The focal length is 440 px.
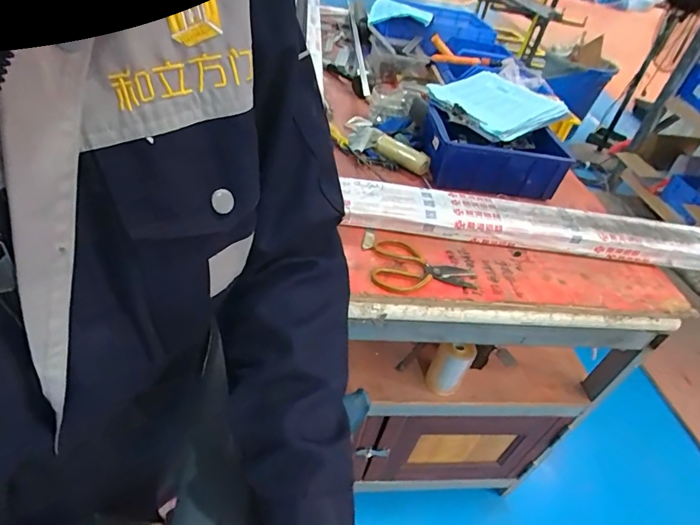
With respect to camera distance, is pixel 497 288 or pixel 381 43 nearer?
pixel 497 288

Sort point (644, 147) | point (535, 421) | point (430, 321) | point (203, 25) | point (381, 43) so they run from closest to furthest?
point (203, 25), point (430, 321), point (535, 421), point (381, 43), point (644, 147)

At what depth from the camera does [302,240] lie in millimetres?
329

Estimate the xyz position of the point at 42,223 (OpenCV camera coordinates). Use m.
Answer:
(-0.130, -0.016, 0.185)

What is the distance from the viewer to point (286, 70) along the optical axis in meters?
0.260

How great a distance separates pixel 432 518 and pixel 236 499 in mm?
964

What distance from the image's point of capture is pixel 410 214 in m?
0.778

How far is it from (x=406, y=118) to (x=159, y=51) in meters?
0.926

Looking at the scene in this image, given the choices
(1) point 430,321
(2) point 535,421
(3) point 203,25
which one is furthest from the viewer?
(2) point 535,421

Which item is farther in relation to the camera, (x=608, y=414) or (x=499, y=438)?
(x=608, y=414)

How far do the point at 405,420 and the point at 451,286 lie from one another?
38.7 centimetres

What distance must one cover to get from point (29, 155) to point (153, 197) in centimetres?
5.6

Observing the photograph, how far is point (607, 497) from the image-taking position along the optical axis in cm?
134.1

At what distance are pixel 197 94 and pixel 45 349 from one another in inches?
5.78

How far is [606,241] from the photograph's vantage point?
812 millimetres

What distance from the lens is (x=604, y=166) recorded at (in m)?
2.523

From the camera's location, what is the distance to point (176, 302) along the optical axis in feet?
0.873

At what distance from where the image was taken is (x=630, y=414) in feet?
4.827

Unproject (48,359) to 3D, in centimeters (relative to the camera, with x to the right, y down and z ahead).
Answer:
(-15.0, 4.8, 21.8)

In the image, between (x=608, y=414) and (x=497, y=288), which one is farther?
(x=608, y=414)

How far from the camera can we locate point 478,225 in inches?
30.74

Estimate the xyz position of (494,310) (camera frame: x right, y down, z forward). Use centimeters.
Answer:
(23.1, 7.7, 70.0)

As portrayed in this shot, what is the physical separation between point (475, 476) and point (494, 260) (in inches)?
27.24
